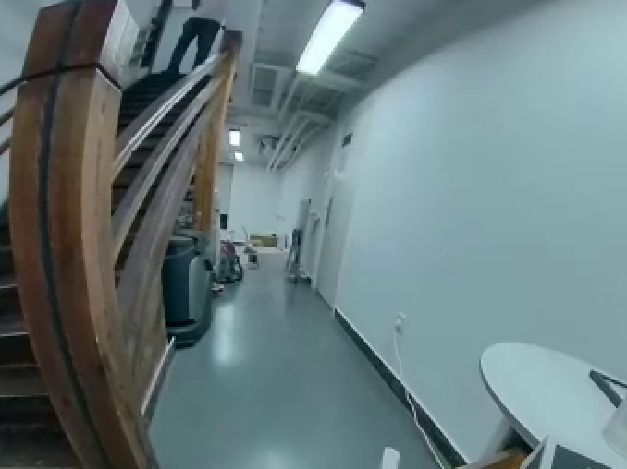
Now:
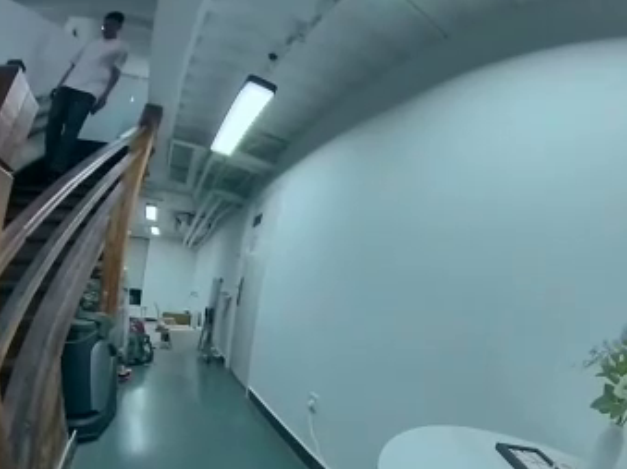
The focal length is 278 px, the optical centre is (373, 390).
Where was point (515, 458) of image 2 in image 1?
[606, 386]
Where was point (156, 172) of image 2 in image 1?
[239, 97]
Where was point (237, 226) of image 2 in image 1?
[325, 147]
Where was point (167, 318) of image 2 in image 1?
[255, 241]
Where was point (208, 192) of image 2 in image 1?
[293, 114]
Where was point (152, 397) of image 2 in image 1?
[242, 314]
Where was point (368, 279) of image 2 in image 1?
[468, 200]
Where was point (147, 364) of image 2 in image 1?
[237, 282]
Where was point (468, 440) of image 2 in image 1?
[561, 362]
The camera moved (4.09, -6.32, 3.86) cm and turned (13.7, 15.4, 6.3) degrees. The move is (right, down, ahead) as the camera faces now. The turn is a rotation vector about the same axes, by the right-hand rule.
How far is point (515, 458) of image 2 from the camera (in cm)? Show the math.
In image 1: (606, 386)
Lens distortion: too large to triangulate
Depth ≈ 50.7 cm
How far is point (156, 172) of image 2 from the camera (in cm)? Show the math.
In image 1: (239, 97)
Lens distortion: too large to triangulate
Depth ≈ 237.5 cm
